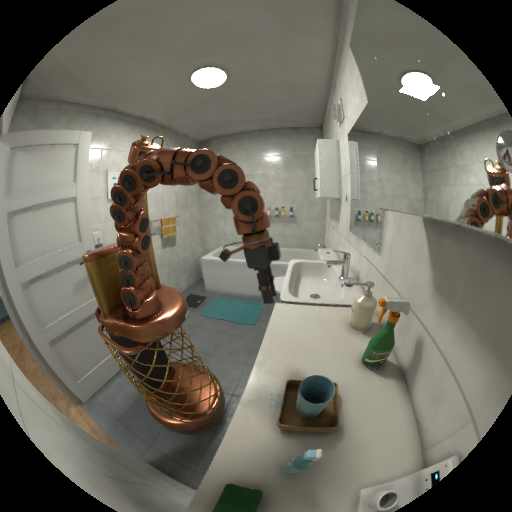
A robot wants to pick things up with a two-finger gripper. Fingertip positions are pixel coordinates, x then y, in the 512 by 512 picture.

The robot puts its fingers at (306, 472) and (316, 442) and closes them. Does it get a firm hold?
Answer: Yes

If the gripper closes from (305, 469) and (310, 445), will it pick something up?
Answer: Yes

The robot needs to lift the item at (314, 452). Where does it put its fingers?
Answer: [[305, 469], [311, 445]]

